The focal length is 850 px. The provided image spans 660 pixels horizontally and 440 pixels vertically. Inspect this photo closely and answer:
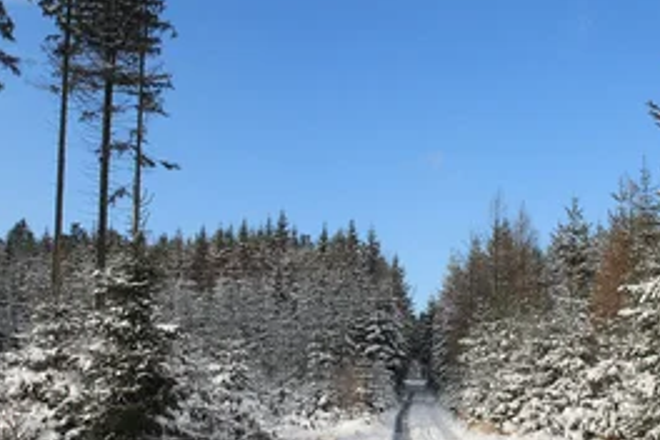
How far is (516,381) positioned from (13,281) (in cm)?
4502

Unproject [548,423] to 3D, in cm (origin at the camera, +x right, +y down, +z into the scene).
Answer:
(769, 715, 2926)

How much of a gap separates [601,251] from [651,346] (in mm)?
30366

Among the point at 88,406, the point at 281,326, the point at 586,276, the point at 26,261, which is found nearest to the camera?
the point at 88,406

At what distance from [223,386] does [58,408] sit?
15.6 ft

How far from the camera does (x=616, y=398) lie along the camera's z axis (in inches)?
873

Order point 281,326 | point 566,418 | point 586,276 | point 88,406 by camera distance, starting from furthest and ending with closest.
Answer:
1. point 281,326
2. point 586,276
3. point 566,418
4. point 88,406

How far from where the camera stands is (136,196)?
94.2 feet

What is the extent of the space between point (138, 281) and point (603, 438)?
15465mm

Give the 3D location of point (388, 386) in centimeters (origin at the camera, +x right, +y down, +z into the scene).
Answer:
(449, 1203, 6264)

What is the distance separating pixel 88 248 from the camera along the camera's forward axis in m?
37.9

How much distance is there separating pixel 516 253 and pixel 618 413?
4447cm

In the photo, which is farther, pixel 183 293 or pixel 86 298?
pixel 183 293

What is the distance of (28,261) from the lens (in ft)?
265

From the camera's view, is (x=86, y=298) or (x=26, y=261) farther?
(x=26, y=261)

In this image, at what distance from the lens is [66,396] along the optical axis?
16115 millimetres

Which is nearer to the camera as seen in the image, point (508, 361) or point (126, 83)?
point (126, 83)

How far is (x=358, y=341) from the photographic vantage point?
62.3 m

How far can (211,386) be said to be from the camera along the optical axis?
19.0 meters

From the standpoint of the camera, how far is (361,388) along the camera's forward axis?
162 feet

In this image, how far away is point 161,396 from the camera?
1630 centimetres

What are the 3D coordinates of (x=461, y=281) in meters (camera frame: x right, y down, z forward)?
(11.97, 5.52, 76.06)

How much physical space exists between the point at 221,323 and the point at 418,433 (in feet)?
62.0
